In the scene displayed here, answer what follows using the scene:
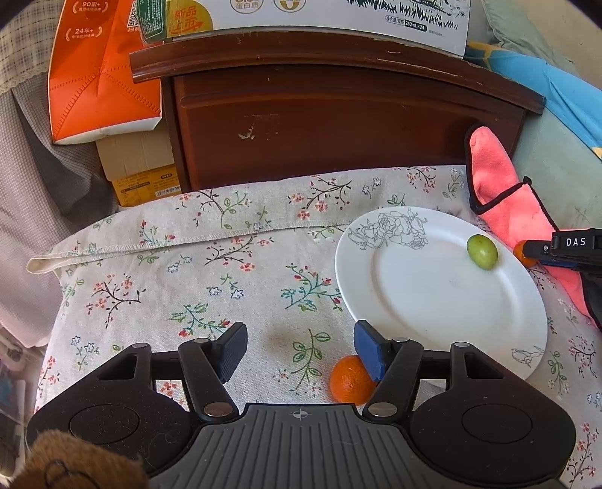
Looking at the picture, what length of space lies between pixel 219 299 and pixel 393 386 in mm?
157

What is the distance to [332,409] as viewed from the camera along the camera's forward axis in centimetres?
6.1

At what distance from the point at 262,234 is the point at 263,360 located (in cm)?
12.4

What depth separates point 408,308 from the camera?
0.642 feet

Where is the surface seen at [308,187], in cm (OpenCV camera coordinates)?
(0.6, -6.7, 25.0)

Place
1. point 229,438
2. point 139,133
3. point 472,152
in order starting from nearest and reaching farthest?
point 229,438 < point 472,152 < point 139,133

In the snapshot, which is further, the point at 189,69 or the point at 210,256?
the point at 210,256

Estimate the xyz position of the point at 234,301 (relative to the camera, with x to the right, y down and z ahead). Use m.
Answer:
(-0.049, 0.030, 0.200)

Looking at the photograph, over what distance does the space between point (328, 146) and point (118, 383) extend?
0.260m

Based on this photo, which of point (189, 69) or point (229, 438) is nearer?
point (229, 438)

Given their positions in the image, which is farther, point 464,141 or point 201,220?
point 464,141

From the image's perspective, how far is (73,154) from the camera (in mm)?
271

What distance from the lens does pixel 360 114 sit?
242mm

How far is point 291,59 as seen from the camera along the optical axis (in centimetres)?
18.2

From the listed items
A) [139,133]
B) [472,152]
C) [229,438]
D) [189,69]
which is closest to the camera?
[229,438]

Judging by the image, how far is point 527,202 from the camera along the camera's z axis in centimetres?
26.0

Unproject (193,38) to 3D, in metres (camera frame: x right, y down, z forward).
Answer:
(-0.082, -0.168, 0.152)

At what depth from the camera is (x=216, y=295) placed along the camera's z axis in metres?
0.204

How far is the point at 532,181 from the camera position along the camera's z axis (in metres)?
0.297

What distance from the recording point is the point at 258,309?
19.6 cm

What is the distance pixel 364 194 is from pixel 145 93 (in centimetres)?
27.6

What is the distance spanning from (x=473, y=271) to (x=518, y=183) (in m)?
0.157

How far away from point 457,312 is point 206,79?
0.912 ft
